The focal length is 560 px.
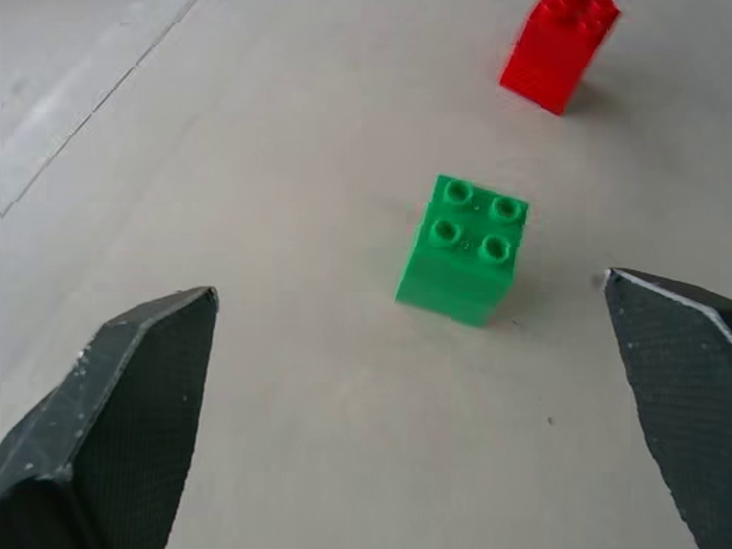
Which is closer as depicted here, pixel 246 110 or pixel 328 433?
pixel 328 433

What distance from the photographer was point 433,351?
0.607 ft

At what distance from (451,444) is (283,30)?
192 millimetres

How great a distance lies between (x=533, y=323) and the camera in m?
0.19

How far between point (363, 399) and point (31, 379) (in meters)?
0.11

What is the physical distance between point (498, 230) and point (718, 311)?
0.10 metres

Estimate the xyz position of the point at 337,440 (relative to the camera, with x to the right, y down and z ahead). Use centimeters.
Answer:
(-0.9, 5.1, 16.9)

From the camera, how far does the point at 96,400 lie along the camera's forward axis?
0.204 feet

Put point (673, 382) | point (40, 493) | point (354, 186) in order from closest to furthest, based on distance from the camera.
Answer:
point (40, 493) < point (673, 382) < point (354, 186)

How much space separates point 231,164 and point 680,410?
17.9 cm

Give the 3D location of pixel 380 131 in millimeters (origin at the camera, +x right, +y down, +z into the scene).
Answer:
(6, -58, 224)

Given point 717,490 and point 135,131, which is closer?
point 717,490

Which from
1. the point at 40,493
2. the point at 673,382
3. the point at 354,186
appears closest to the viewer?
the point at 40,493

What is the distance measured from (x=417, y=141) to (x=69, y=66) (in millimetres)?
154

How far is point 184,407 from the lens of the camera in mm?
84

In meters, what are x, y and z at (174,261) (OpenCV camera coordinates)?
(-0.068, -0.004, 0.196)

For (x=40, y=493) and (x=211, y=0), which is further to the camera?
(x=211, y=0)

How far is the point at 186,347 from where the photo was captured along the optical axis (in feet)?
0.28

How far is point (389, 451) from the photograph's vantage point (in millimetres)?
169

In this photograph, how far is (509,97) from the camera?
0.24 m

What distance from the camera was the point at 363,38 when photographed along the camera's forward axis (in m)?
0.25

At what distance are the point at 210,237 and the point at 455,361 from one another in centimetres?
9.7

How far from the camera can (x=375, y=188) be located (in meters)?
0.21
